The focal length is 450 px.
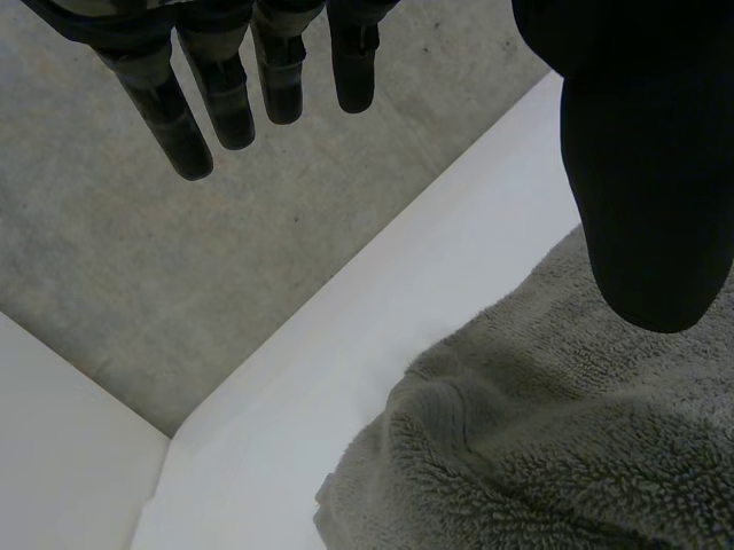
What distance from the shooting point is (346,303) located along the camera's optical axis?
1.769ft

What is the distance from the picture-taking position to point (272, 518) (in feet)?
1.021

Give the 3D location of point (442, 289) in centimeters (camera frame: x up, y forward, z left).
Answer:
(-0.9, 39.2, -6.4)

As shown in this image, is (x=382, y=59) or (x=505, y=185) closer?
(x=505, y=185)

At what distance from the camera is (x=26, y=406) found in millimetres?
498

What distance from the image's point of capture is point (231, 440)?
0.476 m

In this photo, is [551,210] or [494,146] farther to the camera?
[494,146]

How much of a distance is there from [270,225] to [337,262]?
0.375 feet

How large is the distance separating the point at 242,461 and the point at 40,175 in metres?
0.448

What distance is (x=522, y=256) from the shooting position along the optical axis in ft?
1.115

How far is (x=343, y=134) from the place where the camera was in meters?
0.650

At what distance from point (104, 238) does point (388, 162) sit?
1.338 ft

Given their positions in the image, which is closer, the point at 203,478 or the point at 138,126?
the point at 203,478

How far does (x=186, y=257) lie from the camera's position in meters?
0.628

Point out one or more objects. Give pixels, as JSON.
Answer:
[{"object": "towel", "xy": [538, 458]}]

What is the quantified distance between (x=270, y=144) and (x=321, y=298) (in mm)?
226

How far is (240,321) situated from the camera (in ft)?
2.180

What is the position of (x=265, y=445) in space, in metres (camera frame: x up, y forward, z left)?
(-0.151, 0.406, 0.093)
